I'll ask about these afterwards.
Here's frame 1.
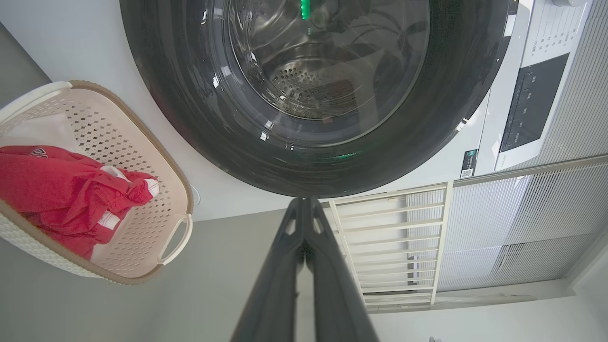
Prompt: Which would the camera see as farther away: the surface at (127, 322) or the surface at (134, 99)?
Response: The surface at (127, 322)

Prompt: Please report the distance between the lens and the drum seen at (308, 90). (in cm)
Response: Around 41.7 centimetres

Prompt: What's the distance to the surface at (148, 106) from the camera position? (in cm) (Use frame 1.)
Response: Around 41.2 centimetres

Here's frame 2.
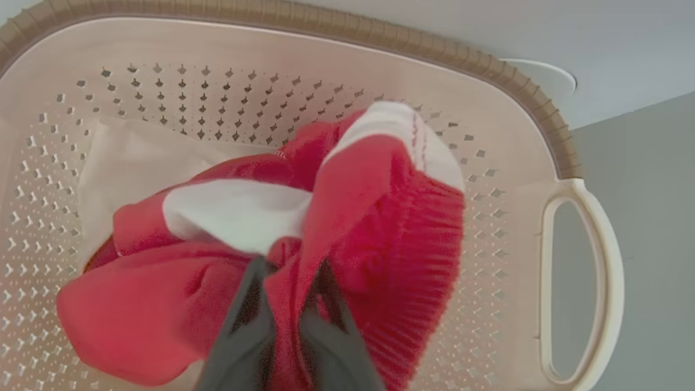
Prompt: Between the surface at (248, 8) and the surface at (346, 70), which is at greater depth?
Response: The surface at (346, 70)

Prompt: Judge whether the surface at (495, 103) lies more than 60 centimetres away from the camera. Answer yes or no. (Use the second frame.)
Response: No

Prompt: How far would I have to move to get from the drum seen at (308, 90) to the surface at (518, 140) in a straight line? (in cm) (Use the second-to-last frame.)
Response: Around 36.3 centimetres

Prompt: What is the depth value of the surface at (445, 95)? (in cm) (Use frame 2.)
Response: Around 27.0 centimetres

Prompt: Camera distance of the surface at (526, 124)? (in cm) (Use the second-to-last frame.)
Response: Around 35.4 centimetres

